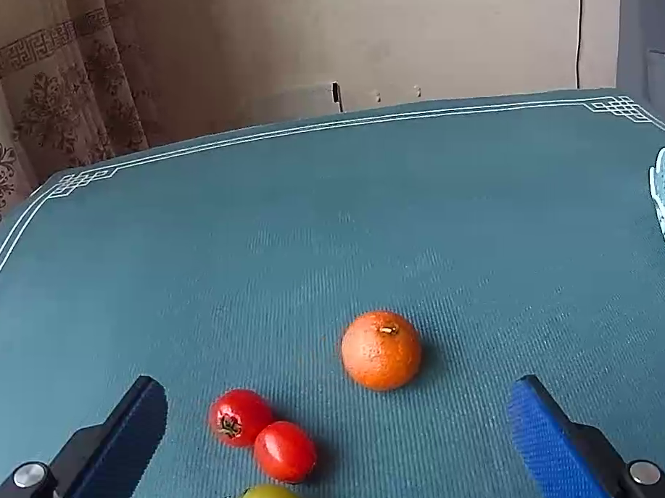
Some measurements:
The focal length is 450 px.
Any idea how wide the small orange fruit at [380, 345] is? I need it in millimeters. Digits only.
38
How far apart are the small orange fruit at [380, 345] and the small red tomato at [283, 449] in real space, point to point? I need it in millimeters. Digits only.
65
